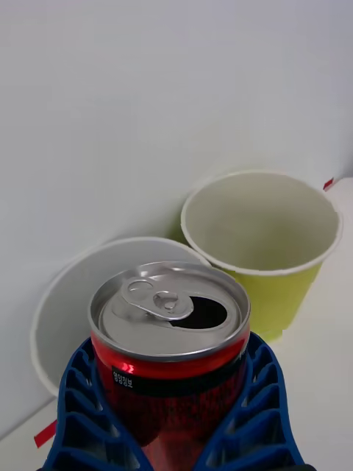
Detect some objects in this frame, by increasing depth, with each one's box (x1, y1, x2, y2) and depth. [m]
1. white paper cup: [30, 237, 209, 396], 0.351 m
2. red tape: [34, 420, 57, 448], 0.428 m
3. yellow-green paper cup: [181, 171, 343, 341], 0.505 m

